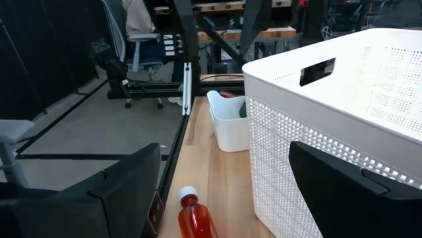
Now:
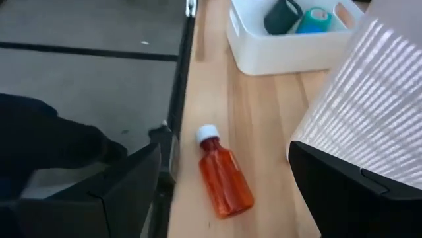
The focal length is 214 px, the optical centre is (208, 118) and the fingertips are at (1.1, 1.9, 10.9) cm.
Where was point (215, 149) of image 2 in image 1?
[192, 205]
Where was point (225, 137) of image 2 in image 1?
[204, 199]
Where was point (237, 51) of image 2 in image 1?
[216, 134]
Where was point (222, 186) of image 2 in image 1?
[195, 233]
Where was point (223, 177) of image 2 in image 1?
[197, 227]
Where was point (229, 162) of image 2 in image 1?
[203, 215]
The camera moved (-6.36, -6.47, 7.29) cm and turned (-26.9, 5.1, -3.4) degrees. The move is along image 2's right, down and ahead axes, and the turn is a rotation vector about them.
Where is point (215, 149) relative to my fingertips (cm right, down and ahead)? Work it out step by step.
Same point in image 1: (192, 205)
Lens distortion: small
Without the rotation = (192, 205) rotated by (26.9, -5.1, 3.4) degrees = (172, 99)
Shift in y = 99 − 149 = -50 px
Pixels from centre = 99 − 118 = -19 px
Depth = (focal length × move down − pixels from centre × move ahead) ÷ shift = (214 × (-6.47) − (-19) × 7.29) ÷ (-50) = (-1384.58 − (-138.51)) ÷ (-50) = -1246.07 ÷ (-50) = 24.9 cm
Right of the camera = (x − centre x) × depth ÷ focal length = (215 − 208) × 24.9 ÷ 214 = 0.8 cm
Down from the camera = (y − centre y) × depth ÷ focal length = (149 − 118) × 24.9 ÷ 214 = 3.6 cm
From the fingertips = (right, down, depth) − fingertips = (0.8, 3.6, 24.9) − (1.1, 1.9, 10.9) = (-0.3, 1.7, 14.0) cm
Between the fingers? no
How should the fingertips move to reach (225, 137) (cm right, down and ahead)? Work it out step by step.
Same point in image 1: (204, 199)
Lens distortion: small
Without the rotation = (204, 199) rotated by (26.9, -5.1, 3.4) degrees = (184, 94)
Shift in y = 94 − 137 = -43 px
Pixels from centre = 94 − 118 = -24 px
Depth = (focal length × move down − pixels from centre × move ahead) ÷ shift = (214 × (-6.47) − (-24) × 7.29) ÷ (-43) = (-1384.58 − (-174.96)) ÷ (-43) = -1209.62 ÷ (-43) = 28.1 cm
Right of the camera = (x − centre x) × depth ÷ focal length = (225 − 208) × 28.1 ÷ 214 = 2.2 cm
Down from the camera = (y − centre y) × depth ÷ focal length = (137 − 118) × 28.1 ÷ 214 = 2.5 cm
From the fingertips = (right, down, depth) − fingertips = (2.2, 2.5, 28.1) − (1.1, 1.9, 10.9) = (1.1, 0.6, 17.2) cm
Between the fingers? no
